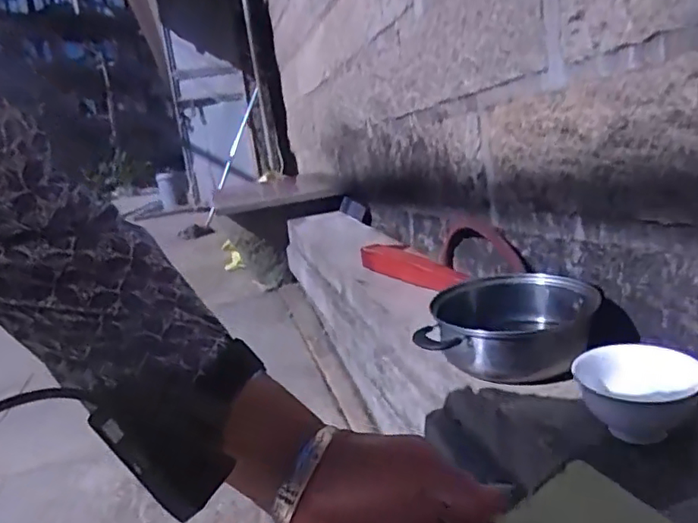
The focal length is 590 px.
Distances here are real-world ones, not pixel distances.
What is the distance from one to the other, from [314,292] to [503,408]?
1.048m

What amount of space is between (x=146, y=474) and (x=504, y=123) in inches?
35.46

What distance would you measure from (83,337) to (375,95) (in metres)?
1.475

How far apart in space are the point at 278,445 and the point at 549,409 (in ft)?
1.425

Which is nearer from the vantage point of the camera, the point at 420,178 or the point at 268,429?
the point at 268,429

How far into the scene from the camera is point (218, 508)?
3.421ft

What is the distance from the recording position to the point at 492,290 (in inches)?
35.94

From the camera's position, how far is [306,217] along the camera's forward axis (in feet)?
6.835

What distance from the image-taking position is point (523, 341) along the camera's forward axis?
0.699 metres

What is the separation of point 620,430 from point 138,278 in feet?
1.640

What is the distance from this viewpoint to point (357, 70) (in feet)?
5.813

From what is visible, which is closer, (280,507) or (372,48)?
(280,507)

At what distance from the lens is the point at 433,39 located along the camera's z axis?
1197mm

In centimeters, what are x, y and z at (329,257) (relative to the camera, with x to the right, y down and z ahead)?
(-4.7, -1.1, 146.5)

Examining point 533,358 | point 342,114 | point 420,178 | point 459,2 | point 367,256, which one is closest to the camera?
point 533,358

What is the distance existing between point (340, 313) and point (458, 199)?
391 mm

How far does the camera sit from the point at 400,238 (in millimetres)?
1709

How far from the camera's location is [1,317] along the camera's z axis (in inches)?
12.74

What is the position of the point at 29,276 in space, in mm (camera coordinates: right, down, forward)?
(-160, 7, 304)

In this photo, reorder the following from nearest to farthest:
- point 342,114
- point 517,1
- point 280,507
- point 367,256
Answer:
point 280,507 → point 517,1 → point 367,256 → point 342,114

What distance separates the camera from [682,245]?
0.693m

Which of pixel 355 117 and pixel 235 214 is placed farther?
pixel 235 214

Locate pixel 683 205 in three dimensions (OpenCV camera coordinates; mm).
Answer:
(400, -67, 681)
